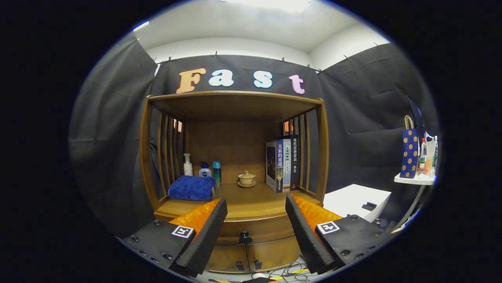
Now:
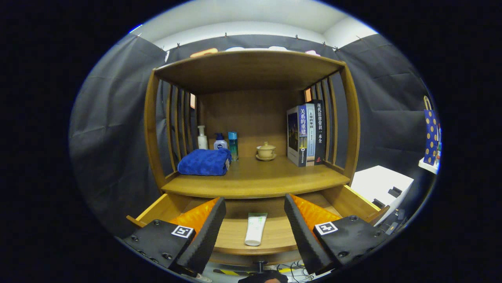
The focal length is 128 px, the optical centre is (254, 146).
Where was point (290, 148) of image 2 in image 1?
[268, 176]
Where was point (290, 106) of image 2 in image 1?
[269, 138]
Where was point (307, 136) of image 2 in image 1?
[283, 168]
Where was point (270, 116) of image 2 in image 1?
[250, 146]
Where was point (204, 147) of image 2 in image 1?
[190, 173]
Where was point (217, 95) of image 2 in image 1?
[202, 124]
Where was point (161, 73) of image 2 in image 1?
[154, 103]
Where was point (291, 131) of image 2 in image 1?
[270, 162]
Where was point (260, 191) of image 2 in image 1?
[243, 215]
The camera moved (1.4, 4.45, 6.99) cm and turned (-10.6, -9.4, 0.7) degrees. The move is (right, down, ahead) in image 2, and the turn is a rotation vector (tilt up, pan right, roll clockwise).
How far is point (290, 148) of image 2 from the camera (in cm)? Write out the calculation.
Same point in image 1: (268, 176)
Lens distortion: too large to triangulate
Depth by eye: about 57.7 cm
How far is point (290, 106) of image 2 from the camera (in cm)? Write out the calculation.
Same point in image 1: (269, 138)
Lens distortion: too large to triangulate
Depth by eye: about 63.0 cm
